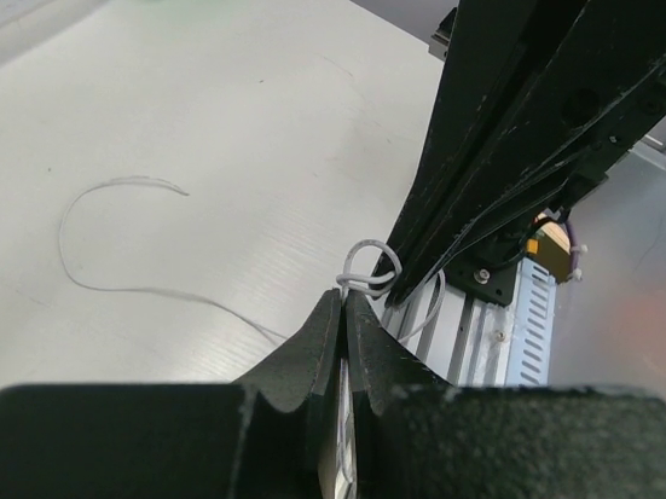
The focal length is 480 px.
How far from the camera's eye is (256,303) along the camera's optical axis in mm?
348

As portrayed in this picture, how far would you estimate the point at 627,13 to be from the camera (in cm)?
9.4

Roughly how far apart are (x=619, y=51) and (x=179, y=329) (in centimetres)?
29.2

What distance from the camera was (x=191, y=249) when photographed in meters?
0.353

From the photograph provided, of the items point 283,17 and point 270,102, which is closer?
point 270,102

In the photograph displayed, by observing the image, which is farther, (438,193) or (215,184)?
(215,184)

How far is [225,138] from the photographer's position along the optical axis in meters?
0.419

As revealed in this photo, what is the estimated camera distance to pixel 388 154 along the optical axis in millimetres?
475

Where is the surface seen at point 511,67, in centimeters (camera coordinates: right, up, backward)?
(4.4, 4.4, -11.3)

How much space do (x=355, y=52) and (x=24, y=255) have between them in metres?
0.400

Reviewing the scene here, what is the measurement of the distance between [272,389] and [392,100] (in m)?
0.489

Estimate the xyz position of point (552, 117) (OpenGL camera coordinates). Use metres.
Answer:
(0.054, 0.032, -0.113)

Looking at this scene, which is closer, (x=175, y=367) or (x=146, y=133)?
(x=175, y=367)

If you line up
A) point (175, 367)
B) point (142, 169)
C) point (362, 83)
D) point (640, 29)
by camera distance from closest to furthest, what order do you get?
point (640, 29) < point (175, 367) < point (142, 169) < point (362, 83)

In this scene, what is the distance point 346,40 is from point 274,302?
35.1cm

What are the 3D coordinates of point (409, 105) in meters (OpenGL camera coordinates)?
(0.085, 0.161, -0.527)

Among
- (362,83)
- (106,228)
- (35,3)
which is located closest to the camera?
(106,228)

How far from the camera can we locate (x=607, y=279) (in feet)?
1.592

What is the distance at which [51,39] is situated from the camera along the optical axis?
0.414m

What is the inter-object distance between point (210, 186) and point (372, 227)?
0.142 meters

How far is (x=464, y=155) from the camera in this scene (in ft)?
0.422

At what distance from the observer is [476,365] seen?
1.249 ft

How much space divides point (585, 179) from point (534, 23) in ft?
0.251
